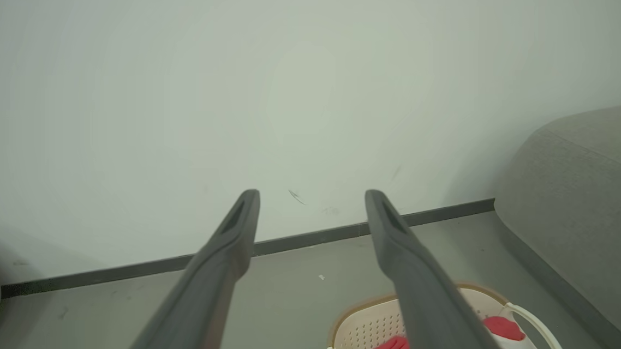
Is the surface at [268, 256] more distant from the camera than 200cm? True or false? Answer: False
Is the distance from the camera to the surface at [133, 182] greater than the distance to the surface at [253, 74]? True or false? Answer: True
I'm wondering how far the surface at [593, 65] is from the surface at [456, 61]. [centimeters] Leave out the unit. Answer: 35.0
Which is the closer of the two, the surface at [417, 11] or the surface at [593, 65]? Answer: surface at [417, 11]
